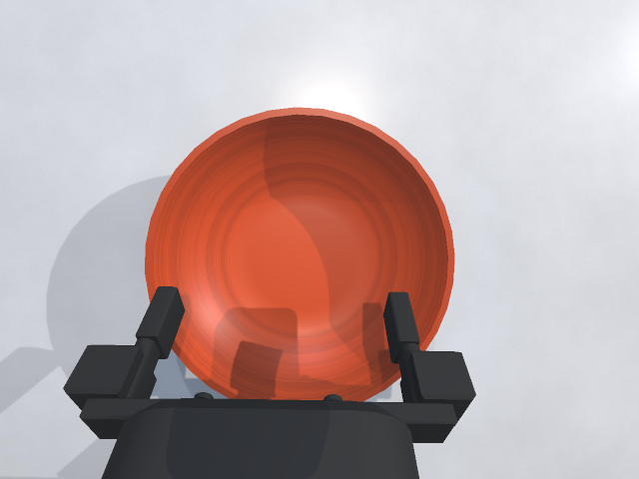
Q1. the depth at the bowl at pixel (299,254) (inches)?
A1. Estimated at 7.0 inches.

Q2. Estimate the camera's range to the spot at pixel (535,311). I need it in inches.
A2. Its depth is about 7.5 inches.

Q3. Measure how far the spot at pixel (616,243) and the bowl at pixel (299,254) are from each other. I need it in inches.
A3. Around 6.8 inches.

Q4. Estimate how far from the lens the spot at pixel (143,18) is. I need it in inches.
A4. The depth is 6.7 inches.

